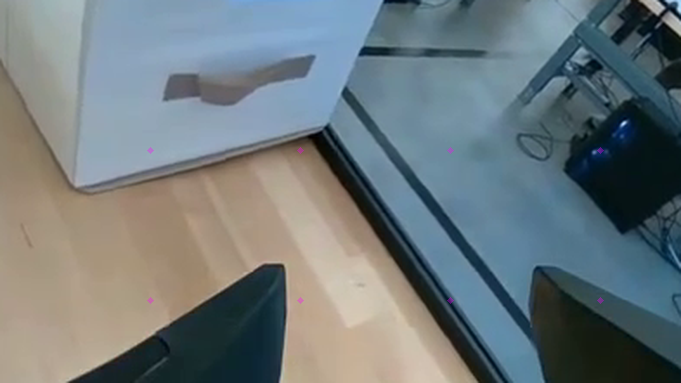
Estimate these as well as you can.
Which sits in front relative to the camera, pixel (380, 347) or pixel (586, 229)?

Pixel (380, 347) is the nearer one.

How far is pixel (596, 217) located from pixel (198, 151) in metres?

It's about 2.79 meters.

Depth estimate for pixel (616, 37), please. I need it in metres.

Pixel (616, 37) sits about 3.22 meters away.

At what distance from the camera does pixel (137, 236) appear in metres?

Maybe 0.48 meters.

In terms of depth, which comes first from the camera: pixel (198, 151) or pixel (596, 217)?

Should be pixel (198, 151).

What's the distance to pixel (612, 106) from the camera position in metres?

It's about 3.29 meters away.

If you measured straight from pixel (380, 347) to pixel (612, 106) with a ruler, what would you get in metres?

Best guess: 3.27 meters.

